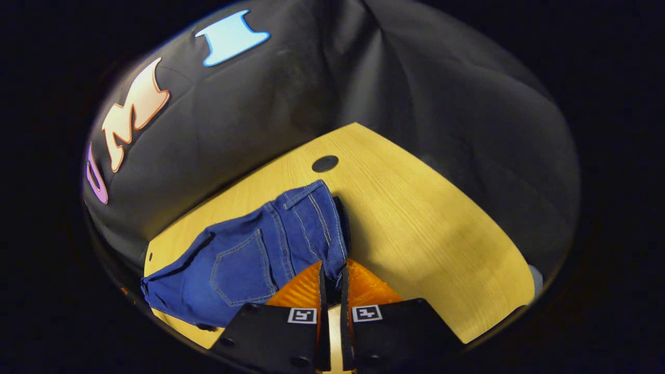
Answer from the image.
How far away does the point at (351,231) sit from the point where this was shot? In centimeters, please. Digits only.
20

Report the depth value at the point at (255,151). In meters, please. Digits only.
0.41

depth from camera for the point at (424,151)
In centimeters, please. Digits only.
49

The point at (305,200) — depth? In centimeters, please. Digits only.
20

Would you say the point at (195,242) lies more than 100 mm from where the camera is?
Yes.

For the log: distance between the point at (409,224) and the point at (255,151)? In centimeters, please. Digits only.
41

